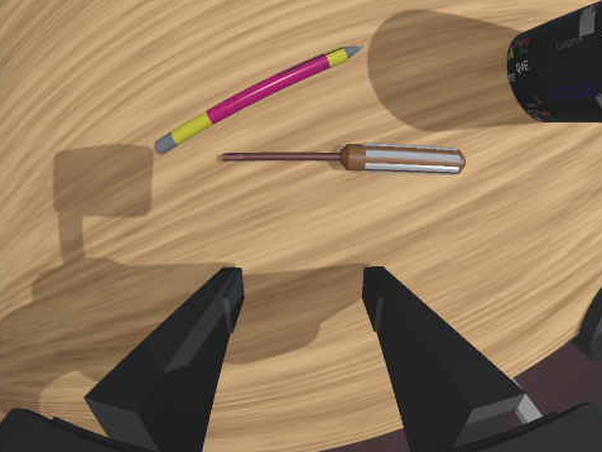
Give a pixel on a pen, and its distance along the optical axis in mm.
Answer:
[254, 95], 121 mm

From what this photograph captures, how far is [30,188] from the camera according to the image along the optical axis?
0.467 feet

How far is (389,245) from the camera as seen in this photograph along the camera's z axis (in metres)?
0.146

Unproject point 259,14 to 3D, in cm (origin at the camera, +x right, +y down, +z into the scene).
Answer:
(-2.1, -9.9, 11.6)

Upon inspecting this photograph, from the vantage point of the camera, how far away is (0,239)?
0.154 metres

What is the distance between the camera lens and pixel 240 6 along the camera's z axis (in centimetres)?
11.5

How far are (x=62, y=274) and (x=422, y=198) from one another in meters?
0.225

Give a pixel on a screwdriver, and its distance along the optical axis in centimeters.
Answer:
(376,158), 12.2 centimeters

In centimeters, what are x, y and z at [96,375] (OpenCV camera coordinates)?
(-16.3, 12.0, 18.2)

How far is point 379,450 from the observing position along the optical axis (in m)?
1.436

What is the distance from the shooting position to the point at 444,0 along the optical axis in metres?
0.110

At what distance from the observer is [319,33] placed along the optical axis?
11.9 centimetres

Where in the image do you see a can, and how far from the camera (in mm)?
(597,73), 60 mm

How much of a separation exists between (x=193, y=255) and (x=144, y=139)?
65 mm

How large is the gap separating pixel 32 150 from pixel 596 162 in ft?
1.211

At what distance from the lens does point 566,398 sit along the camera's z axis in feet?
4.594

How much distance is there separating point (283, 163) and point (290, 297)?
6.8 centimetres
